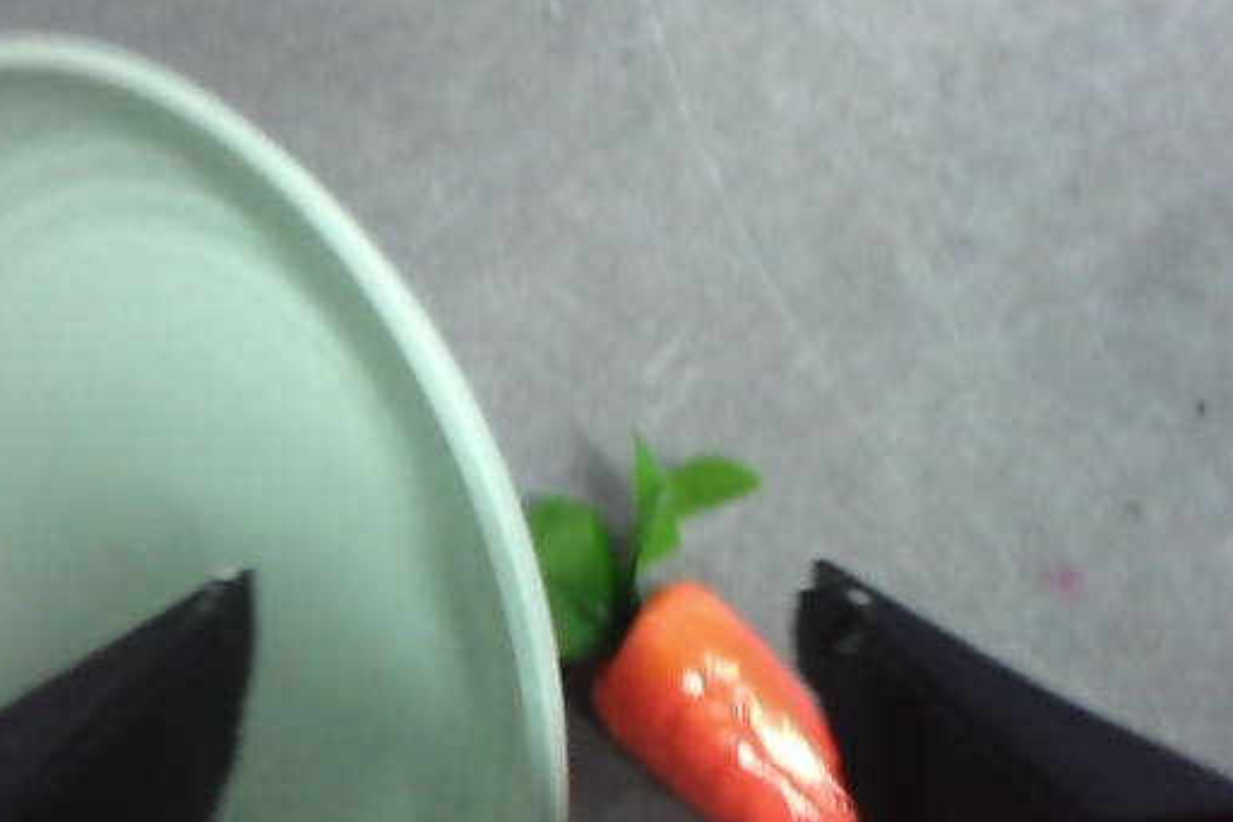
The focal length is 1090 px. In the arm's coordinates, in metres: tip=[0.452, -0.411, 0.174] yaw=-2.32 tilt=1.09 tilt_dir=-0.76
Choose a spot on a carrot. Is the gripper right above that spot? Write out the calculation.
Carrot: pixel (729, 729)
Where the gripper would land: (523, 704)
Offset right in the image ≈ 0.048 m
Offset up in the image ≈ 0.038 m (measured parallel to the ground, though from here the point appears below the landing spot)
Image right, in the arm's axes = (cos(yaw), sin(yaw)) = (cos(-2.32), sin(-2.32)) = (-0.681, -0.732)
Image up, in the arm's axes = (-sin(yaw), cos(yaw)) = (0.732, -0.681)
Move = offset right × image right + offset up × image up = 0.048 × (-0.681, -0.732) + 0.038 × (0.732, -0.681) = (-0.005, -0.061) m
Goal = tip + move = (0.452, -0.411) + (-0.005, -0.061) = (0.447, -0.472) m
Distance to move = √((-0.005)² + (-0.061)²) = 0.061 m
Lined up (within 0.02 m)? 0.061 ≥ 0.02, so no
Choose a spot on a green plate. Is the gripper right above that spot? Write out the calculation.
Green plate: pixel (102, 503)
Where the gripper would land: (523, 704)
Offset right in the image ≈ -0.075 m
Offset up in the image ≈ 0.045 m
Image right, in the arm's axes = (cos(yaw), sin(yaw)) = (cos(-2.32), sin(-2.32)) = (-0.681, -0.732)
Image up, in the arm's axes = (-sin(yaw), cos(yaw)) = (0.732, -0.681)
Move = offset right × image right + offset up × image up = -0.075 × (-0.681, -0.732) + 0.045 × (0.732, -0.681) = (0.084, 0.024) m
Goal = tip + move = (0.452, -0.411) + (0.084, 0.024) = (0.536, -0.387) m
Distance to move = √(0.084² + 0.024²) = 0.087 m
Lined up (within 0.02 m)? 0.087 ≥ 0.02, so no
